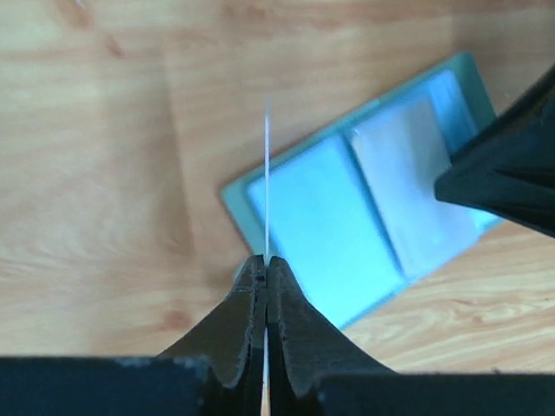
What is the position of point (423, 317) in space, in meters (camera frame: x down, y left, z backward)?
(0.067, -0.089, -0.297)

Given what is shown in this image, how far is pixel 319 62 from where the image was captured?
261 millimetres

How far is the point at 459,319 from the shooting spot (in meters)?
0.304

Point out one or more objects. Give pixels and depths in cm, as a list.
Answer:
- thin credit card [267, 176]: 25.6 cm

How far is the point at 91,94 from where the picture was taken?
235 millimetres

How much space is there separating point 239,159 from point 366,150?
68 mm

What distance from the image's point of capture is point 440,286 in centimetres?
29.8

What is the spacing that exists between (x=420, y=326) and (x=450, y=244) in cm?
5.5

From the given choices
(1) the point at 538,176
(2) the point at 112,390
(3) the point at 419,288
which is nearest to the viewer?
(2) the point at 112,390

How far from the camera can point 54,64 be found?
0.753 ft

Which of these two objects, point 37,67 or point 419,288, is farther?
point 419,288

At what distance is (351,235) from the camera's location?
0.892 feet

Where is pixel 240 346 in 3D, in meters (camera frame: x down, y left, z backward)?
(0.023, 0.006, -0.081)

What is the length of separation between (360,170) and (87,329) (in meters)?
0.166

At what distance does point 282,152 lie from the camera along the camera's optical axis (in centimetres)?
26.2

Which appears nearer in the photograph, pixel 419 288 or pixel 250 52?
pixel 250 52

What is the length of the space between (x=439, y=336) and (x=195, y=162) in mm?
182

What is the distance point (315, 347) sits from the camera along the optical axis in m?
0.080
